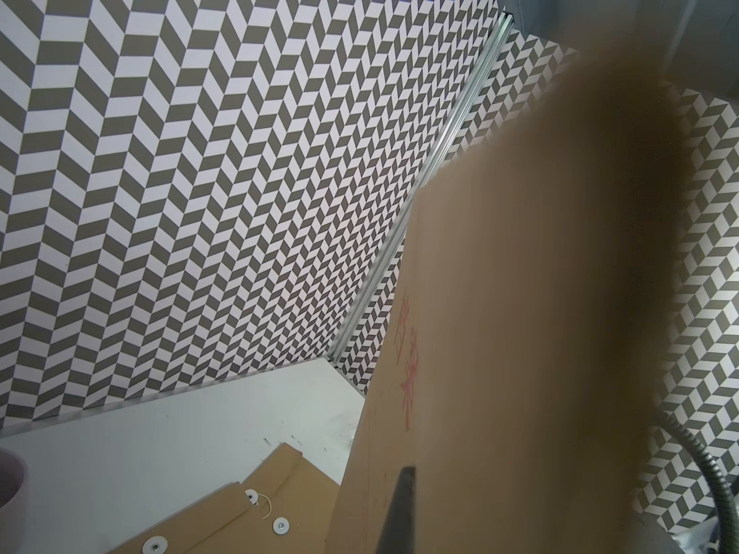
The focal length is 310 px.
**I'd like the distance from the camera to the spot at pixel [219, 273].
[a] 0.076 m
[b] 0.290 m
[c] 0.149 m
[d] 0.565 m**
[d]

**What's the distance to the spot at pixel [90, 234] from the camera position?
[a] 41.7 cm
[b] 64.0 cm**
[a]

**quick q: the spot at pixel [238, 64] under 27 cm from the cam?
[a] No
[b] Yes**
[a]

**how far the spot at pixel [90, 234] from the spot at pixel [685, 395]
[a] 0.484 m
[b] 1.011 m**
[b]

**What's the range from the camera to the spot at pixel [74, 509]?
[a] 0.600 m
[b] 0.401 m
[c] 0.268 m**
[b]

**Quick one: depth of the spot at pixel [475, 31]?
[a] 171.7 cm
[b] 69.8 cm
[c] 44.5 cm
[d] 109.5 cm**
[b]

